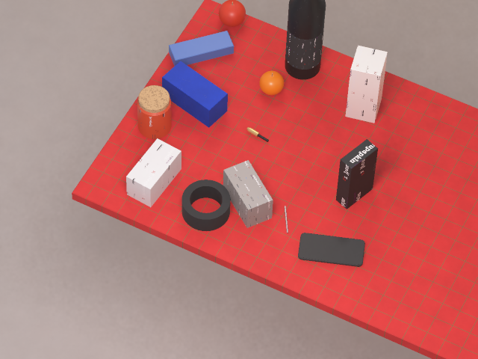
Compute the depth of pixel x=199, y=58 in camera coordinates.
about 16.1 feet
How far are the box @ x=356, y=173 and the jar @ x=154, y=112 from each other?
about 1.7 feet
Is it more than 8.8 feet from the camera to the box @ x=356, y=173?
yes
The jar @ x=154, y=112 — depth?
about 15.4 feet
Does pixel x=163, y=127 sit beyond the 9.5 feet mark from the camera?
yes
